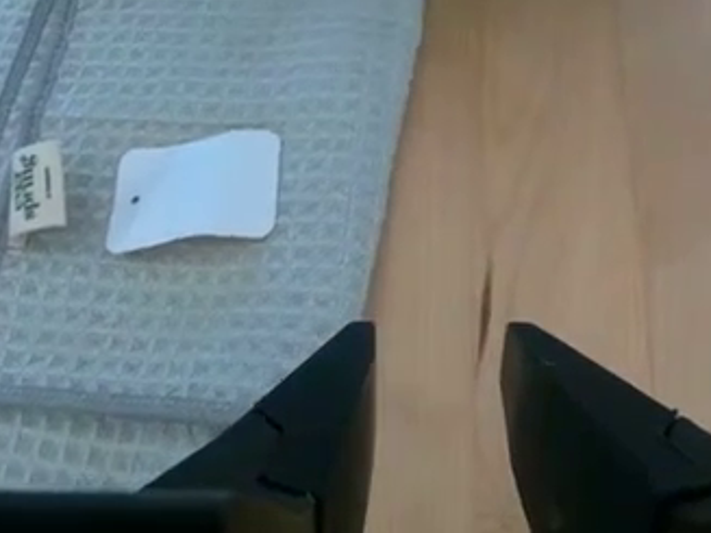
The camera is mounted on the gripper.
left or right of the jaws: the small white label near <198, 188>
left

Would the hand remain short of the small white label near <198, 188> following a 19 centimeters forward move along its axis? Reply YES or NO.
NO.

